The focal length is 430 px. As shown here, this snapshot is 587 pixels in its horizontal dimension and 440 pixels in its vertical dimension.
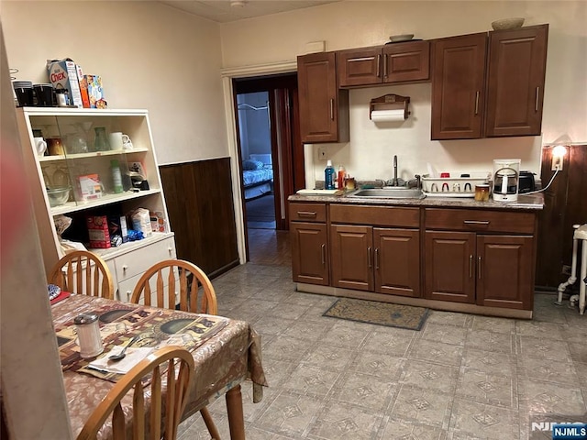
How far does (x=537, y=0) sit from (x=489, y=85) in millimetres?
777

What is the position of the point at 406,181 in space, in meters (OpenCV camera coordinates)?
(1.02, -0.34, 3.87)

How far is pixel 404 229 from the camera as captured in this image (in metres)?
3.37

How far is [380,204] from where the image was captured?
3410 millimetres

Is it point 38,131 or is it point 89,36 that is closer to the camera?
point 38,131

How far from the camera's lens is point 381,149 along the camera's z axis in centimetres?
397

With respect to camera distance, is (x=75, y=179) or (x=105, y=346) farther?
(x=75, y=179)

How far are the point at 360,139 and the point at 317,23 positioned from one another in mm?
1155

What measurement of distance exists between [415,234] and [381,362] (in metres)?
1.09

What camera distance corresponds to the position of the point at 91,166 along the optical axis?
303 cm

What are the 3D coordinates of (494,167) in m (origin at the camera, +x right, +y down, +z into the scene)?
(1.49, -0.39, 3.17)

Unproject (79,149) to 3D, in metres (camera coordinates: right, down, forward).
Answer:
(-1.43, -0.47, 2.86)

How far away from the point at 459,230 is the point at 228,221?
8.00 feet

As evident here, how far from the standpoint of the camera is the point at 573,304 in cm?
329

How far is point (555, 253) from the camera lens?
350cm

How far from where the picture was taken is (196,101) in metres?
4.16

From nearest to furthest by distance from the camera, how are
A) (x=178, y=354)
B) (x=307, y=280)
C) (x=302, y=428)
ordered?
(x=178, y=354) < (x=302, y=428) < (x=307, y=280)

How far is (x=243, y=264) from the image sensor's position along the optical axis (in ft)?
16.0

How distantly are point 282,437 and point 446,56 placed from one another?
9.44ft

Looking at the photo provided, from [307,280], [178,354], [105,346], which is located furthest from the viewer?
[307,280]

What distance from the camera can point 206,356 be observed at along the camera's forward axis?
1.43 m

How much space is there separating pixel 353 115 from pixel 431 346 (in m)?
2.20

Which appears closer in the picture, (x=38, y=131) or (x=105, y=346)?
(x=105, y=346)
